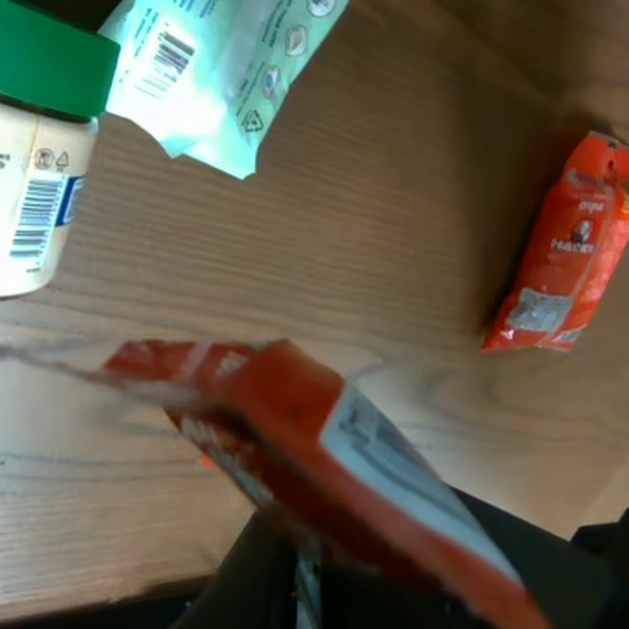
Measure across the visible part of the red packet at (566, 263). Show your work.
True span ≈ 15.3 cm
Opposite edges: (525, 346), (625, 146)
Span in the image = √((625 − 525)² + (346 − 146)²) = 224 px
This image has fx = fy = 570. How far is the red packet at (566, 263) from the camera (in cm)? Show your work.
Depth = focal length × true span / span in the image = 570 × 15.3 / 224 = 38.9 cm
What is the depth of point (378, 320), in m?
0.365
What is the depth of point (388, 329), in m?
0.374
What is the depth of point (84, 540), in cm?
33.3
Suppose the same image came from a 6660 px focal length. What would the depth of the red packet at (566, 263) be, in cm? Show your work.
Depth = focal length × true span / span in the image = 6660 × 15.3 / 224 = 454.9 cm
